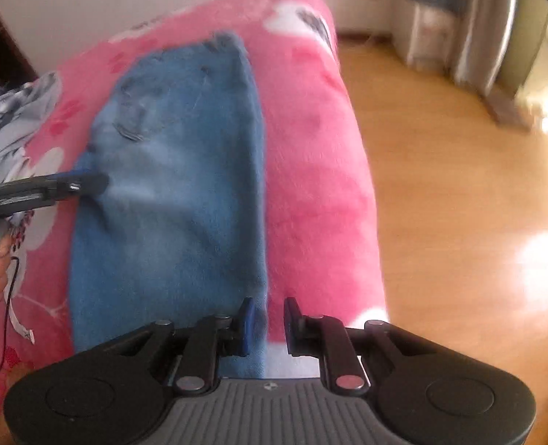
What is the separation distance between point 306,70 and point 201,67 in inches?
5.16

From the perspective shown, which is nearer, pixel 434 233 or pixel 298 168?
pixel 298 168

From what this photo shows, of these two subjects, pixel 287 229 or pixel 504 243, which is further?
pixel 504 243

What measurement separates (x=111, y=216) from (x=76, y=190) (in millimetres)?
51

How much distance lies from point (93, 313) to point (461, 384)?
25.4 centimetres

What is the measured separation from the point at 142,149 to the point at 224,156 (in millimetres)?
89

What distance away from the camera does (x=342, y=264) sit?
19.3cm

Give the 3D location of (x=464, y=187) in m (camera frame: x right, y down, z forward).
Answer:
(0.629, -0.127, 0.739)

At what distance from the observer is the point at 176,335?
8.0 centimetres

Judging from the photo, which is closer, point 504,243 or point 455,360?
point 455,360

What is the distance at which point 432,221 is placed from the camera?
2.305ft

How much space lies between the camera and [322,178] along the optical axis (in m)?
0.225

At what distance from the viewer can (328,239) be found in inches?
7.91

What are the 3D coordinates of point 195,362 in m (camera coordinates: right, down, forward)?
(-0.021, 0.037, 0.064)

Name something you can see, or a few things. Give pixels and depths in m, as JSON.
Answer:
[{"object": "jeans", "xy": [174, 193], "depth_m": 0.227}]

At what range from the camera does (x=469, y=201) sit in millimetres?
715

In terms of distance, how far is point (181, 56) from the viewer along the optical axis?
311mm

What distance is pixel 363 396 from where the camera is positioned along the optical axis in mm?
53
